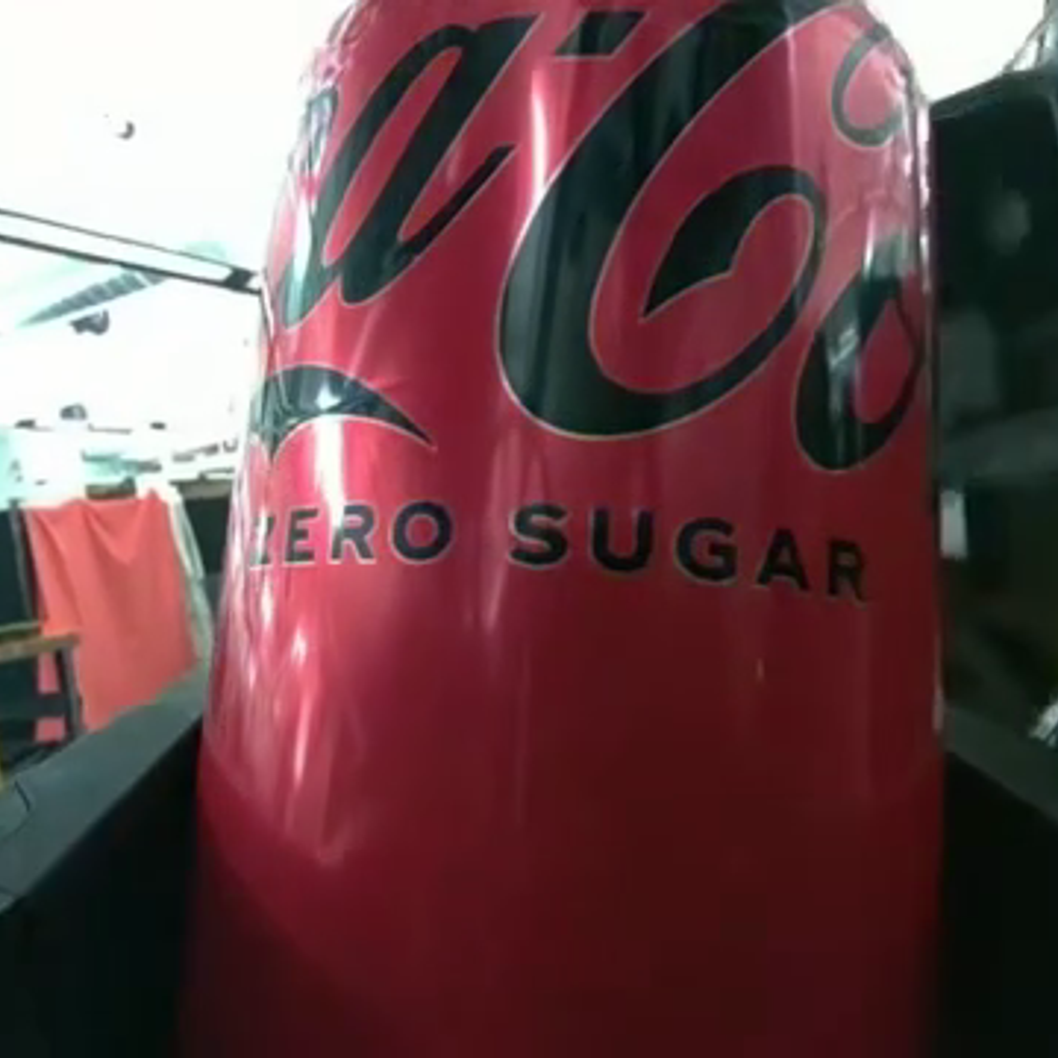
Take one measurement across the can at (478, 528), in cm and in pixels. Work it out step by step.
Physical size: about 5.7 cm
Edge pixels: (230, 528), (930, 528)
Apparent size = 930 - 230 = 700 px
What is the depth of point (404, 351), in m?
0.072
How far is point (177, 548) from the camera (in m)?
5.545
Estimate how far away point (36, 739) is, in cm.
432.4
